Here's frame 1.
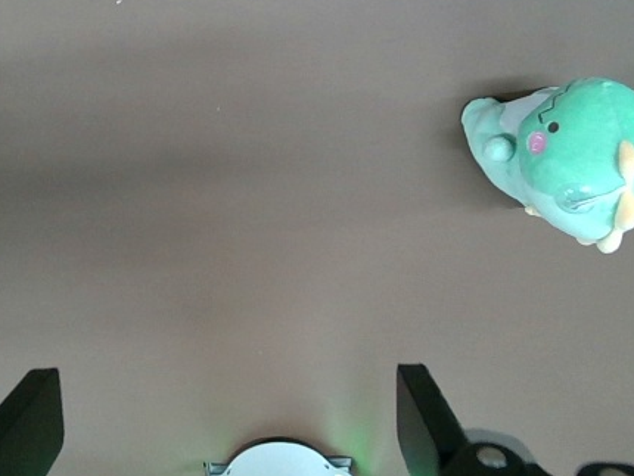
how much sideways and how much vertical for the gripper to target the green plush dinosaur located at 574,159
right by 0.233 m; up by 0.038 m
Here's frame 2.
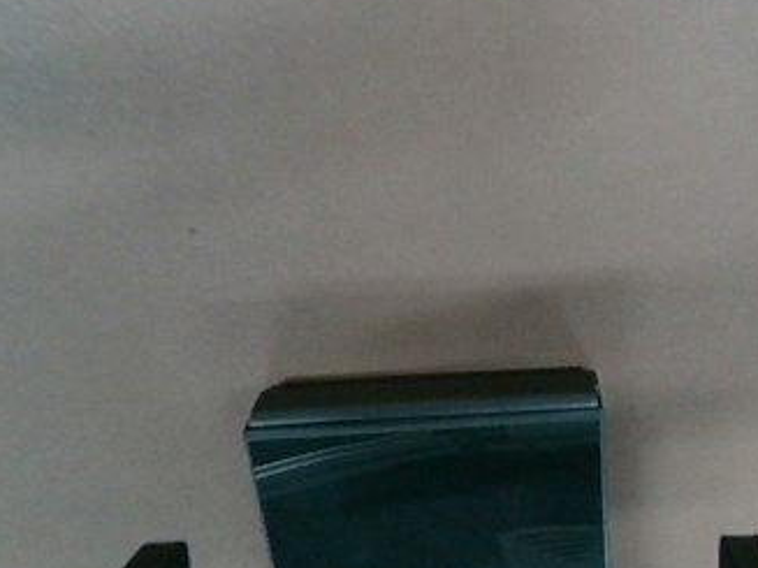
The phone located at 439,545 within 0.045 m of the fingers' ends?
yes
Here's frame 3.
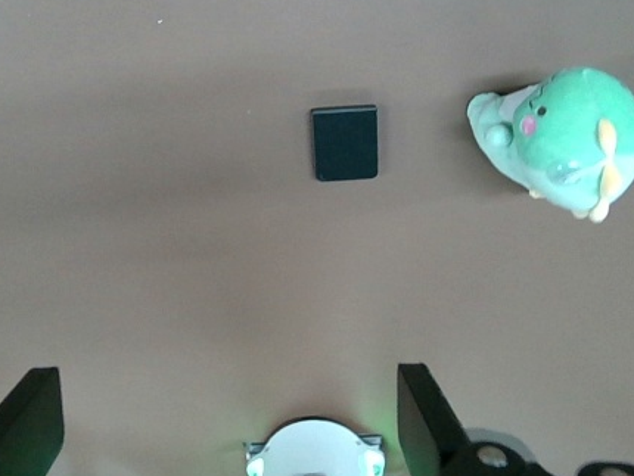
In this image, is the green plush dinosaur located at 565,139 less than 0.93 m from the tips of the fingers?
yes
